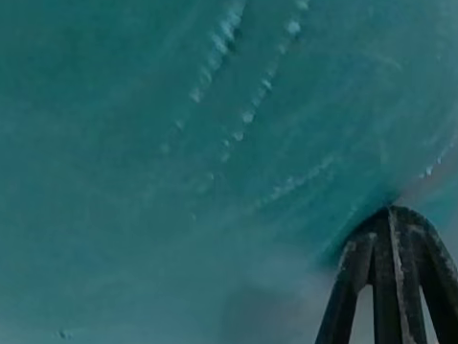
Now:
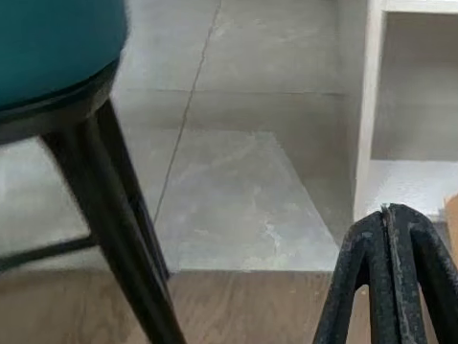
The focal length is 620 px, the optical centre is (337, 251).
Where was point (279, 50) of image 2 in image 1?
out of view
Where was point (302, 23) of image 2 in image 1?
out of view
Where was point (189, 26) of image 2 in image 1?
out of view
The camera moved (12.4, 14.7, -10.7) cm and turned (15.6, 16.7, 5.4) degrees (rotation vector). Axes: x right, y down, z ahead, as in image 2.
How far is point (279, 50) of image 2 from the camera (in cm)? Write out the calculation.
Match in image 1: out of view, so can't triangulate
Depth by eye ≈ 163.5 cm
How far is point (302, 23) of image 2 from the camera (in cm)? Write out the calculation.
Match in image 1: out of view, so can't triangulate
Depth by eye ≈ 174.9 cm
